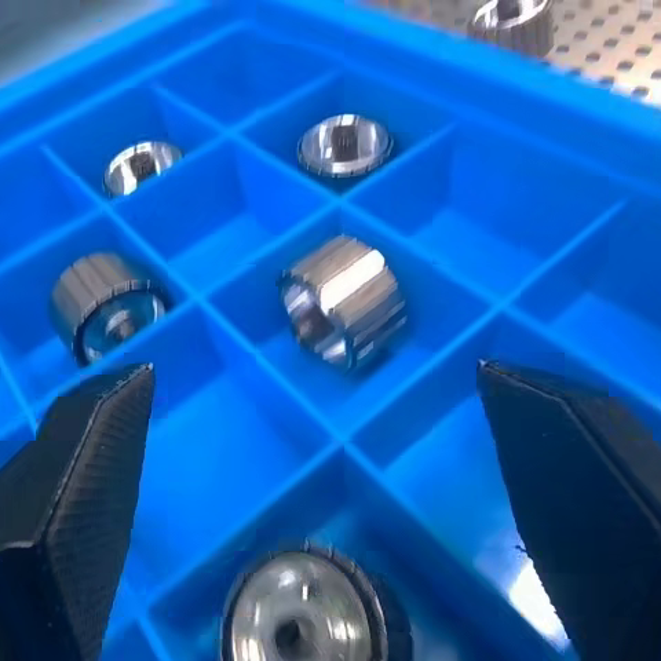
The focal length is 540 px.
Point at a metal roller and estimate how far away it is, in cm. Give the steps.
Pixel: (300, 614)
Edge pixels: (229, 602), (391, 602)
Apparent size = 391 - 229 = 162 px
Actual size ≈ 3.3 cm
Depth = focal length × actual size / apparent size = 540 × 3.3 / 162 = 11.0 cm
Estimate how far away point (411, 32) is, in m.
0.178
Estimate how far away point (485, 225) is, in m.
0.182
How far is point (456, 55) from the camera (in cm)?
16.5
